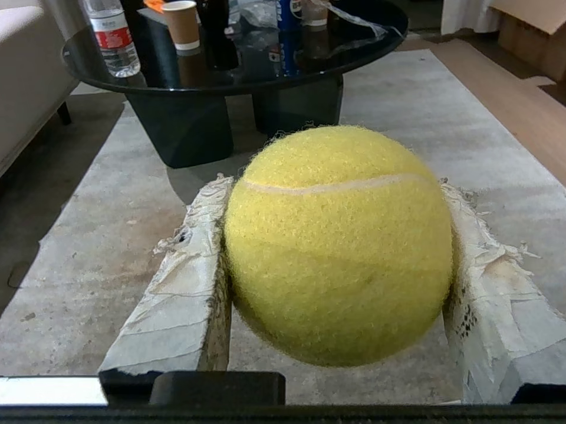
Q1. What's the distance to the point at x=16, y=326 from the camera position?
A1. 2.9 ft.

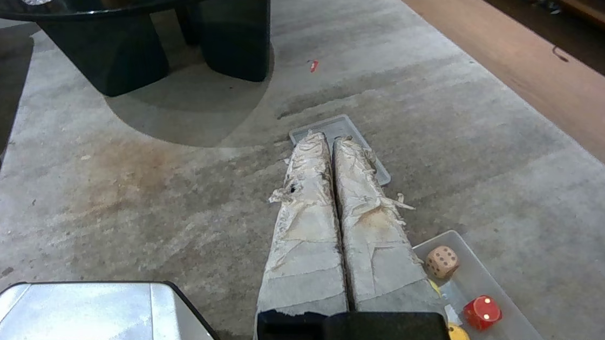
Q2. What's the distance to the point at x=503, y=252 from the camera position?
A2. 2.5 ft.

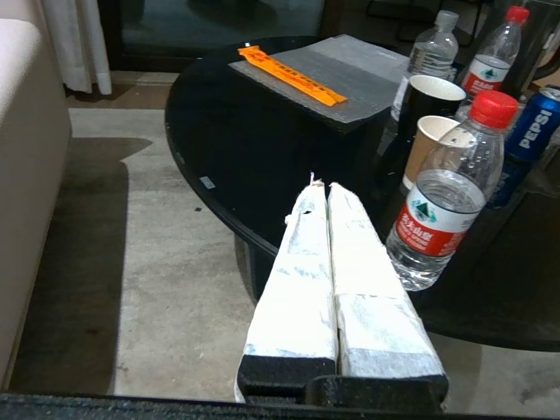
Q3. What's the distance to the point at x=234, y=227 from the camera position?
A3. 1.5 ft.

